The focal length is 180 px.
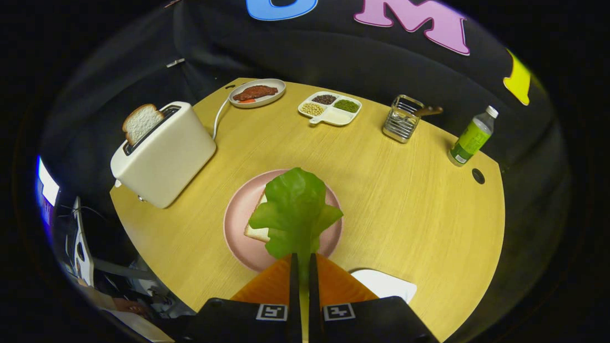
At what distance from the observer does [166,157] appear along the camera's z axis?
0.922ft

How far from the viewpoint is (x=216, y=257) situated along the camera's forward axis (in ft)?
0.88

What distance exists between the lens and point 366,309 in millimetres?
55

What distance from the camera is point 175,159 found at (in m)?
0.30

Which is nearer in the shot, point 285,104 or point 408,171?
point 408,171

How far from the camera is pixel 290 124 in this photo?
47.7 cm

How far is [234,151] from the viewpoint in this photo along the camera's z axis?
1.390 ft

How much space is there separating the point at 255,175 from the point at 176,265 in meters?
0.29

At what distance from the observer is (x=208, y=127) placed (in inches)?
19.46

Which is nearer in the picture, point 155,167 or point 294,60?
point 155,167

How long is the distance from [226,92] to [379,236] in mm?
776

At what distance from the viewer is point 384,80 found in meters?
0.50

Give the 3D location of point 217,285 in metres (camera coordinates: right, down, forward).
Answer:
(-0.158, 0.226, 0.234)

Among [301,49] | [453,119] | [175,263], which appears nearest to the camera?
[175,263]

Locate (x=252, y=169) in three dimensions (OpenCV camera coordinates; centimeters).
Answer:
(-11.4, -0.6, 38.7)

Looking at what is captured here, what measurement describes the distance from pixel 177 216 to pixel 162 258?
0.12 metres

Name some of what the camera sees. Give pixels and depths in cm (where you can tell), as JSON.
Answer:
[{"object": "oval dish", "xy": [273, 97], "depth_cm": 53.7}, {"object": "bottle", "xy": [470, 140]}, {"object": "white tray", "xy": [384, 283], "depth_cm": 21.9}, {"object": "bread", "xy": [258, 231]}, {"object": "pink plate", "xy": [237, 222], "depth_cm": 29.3}, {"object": "slice", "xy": [141, 122]}]

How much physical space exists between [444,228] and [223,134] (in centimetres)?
59.8
